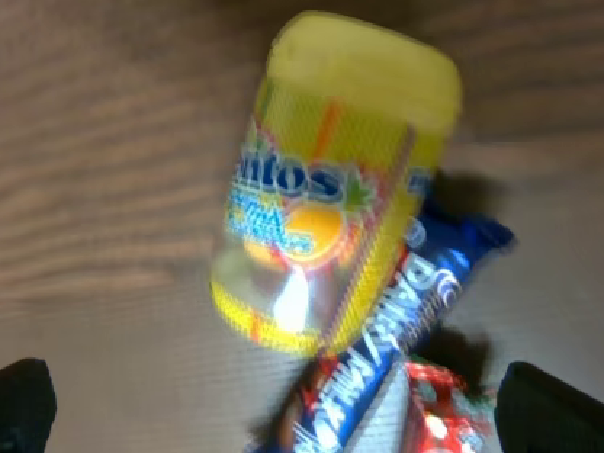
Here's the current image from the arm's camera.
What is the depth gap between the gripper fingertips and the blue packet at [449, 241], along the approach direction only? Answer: Looks like 69 millimetres.
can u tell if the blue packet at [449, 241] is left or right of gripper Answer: Pretty sure it's right.
